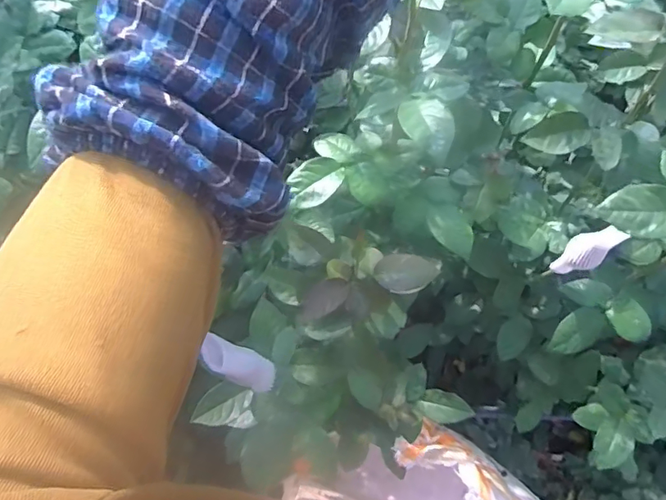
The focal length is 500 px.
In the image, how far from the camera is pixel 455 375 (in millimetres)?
1110

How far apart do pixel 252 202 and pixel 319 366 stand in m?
0.221

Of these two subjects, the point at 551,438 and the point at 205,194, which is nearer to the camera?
the point at 205,194

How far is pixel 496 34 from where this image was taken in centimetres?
48.9

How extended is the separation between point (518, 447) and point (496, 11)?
2.846ft

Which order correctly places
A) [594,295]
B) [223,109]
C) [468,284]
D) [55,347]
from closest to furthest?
[55,347] → [223,109] → [594,295] → [468,284]

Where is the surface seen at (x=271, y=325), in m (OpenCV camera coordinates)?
(-0.055, 0.067, 0.442)

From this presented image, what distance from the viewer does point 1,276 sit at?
0.172 metres

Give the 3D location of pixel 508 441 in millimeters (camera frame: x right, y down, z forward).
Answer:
(336, 367, 951)

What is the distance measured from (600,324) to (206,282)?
40.8 centimetres

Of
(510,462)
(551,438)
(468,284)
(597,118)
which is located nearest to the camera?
(597,118)

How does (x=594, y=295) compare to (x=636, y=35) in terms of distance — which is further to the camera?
(x=594, y=295)

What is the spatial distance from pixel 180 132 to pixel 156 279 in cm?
5.3

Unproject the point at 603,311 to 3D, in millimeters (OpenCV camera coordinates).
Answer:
(254, 57, 466)

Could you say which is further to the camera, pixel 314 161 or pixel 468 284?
pixel 468 284

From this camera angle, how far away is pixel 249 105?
188mm

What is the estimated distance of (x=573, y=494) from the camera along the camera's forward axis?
1089 millimetres

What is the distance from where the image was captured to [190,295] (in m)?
0.189

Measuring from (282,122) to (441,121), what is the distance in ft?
0.527

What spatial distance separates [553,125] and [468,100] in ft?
0.352

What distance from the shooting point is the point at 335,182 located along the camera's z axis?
0.422 m

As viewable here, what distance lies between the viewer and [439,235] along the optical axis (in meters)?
0.438

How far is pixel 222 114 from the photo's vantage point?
0.617ft
